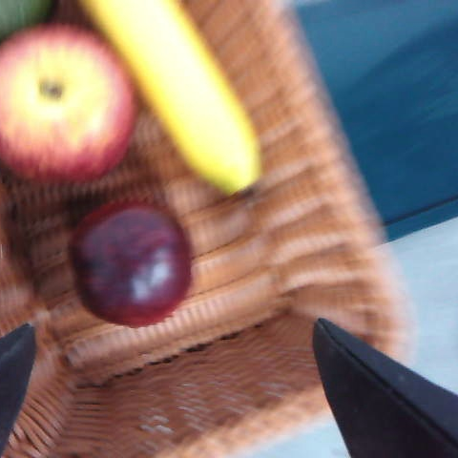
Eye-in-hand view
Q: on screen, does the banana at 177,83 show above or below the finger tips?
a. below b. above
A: b.
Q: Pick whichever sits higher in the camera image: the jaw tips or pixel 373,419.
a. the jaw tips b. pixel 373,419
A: a.
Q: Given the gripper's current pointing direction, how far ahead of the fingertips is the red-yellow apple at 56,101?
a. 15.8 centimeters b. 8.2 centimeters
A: b.
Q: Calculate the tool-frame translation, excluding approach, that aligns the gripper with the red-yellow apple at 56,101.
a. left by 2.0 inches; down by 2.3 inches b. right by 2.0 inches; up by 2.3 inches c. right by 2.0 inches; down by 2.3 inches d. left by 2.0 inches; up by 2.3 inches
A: d.
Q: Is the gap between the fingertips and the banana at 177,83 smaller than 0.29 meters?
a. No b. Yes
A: b.
